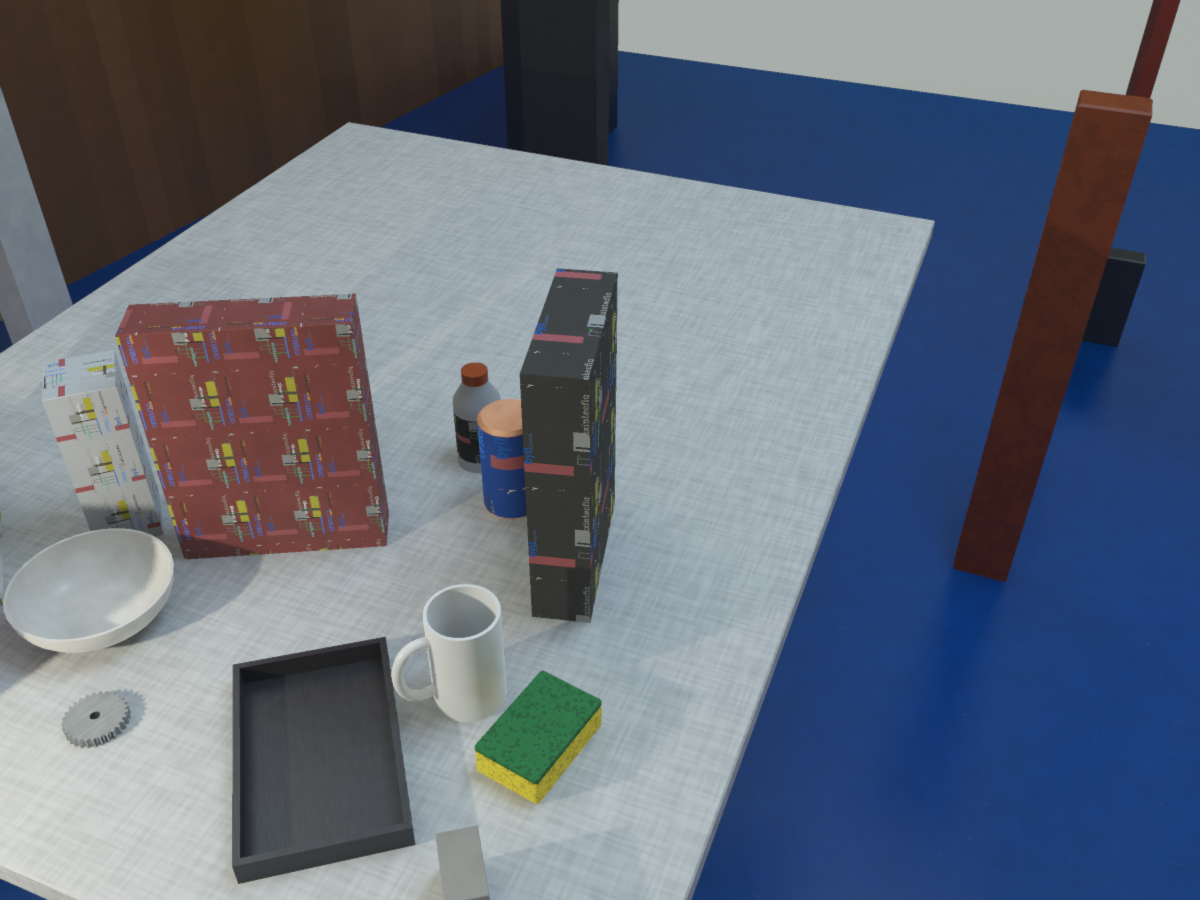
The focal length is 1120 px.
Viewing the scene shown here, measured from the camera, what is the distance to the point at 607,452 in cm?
113.0

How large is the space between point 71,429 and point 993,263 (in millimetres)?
3185

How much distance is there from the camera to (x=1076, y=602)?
96.52 inches

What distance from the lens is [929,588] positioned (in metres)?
2.48

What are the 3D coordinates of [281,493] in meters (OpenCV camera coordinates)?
(-0.325, 0.044, 1.144)

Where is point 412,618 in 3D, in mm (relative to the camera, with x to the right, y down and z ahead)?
(-187, 168, 1120)

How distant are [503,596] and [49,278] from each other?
2265 millimetres

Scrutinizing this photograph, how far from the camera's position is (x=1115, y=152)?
1.89m

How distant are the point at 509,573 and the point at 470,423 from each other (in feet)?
0.61

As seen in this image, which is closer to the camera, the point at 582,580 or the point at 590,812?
the point at 590,812

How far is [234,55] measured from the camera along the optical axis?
380.9cm

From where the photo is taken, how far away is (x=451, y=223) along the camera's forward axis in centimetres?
180.3

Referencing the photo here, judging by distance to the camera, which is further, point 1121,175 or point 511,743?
point 1121,175

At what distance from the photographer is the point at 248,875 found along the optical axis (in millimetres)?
889

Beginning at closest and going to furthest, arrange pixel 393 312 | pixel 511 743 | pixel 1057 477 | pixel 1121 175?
1. pixel 511 743
2. pixel 393 312
3. pixel 1121 175
4. pixel 1057 477

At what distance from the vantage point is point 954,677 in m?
2.28

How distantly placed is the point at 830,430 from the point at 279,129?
329.4cm
